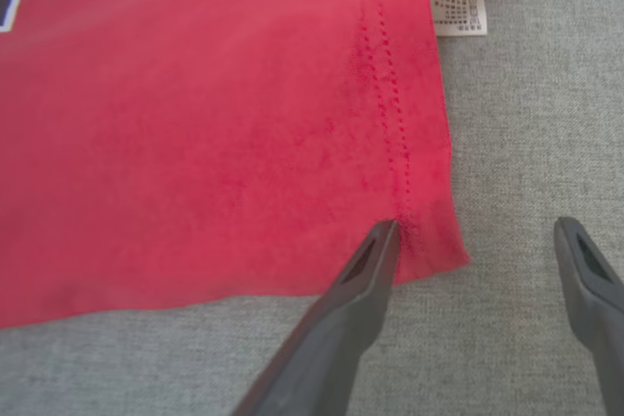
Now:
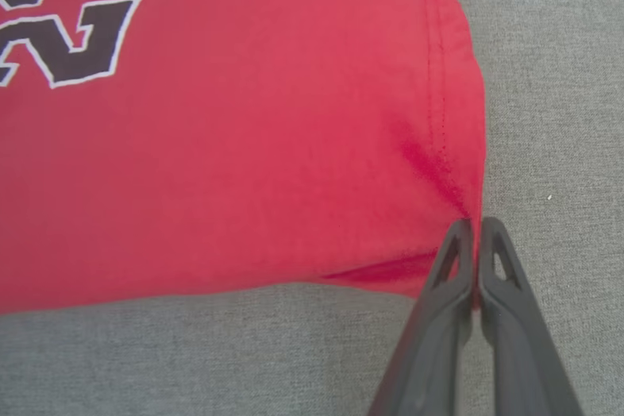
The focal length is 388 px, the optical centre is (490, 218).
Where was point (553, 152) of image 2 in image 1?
out of view
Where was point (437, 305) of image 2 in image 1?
on the gripper
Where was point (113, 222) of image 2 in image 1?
out of view
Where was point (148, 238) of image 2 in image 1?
out of view
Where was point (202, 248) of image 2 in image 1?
out of view
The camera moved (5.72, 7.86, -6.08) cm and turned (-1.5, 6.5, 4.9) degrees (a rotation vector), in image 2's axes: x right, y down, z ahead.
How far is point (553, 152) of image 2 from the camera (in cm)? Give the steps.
In image 1: out of view, so can't triangulate
Depth ~ 18.6 cm
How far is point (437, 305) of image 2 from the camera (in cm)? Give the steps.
In image 1: it moves with the camera, so can't triangulate
Depth ~ 7.6 cm
